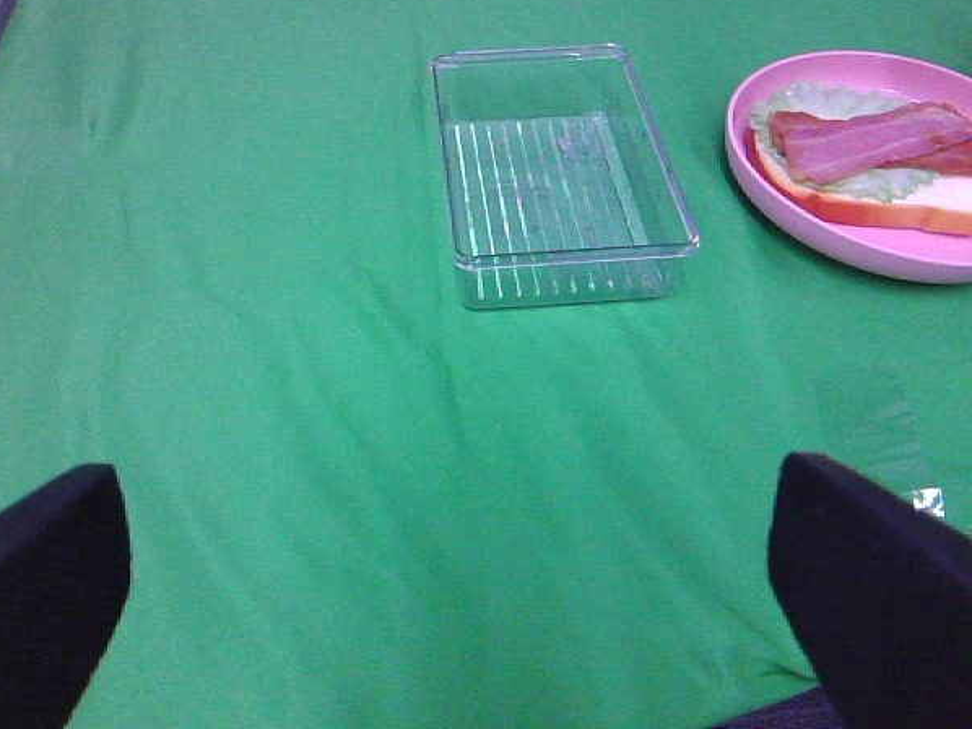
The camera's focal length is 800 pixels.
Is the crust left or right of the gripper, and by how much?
0.237 m right

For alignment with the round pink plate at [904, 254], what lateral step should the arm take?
0.259 m right

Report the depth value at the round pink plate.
about 0.452 m

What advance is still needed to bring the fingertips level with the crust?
about 0.371 m

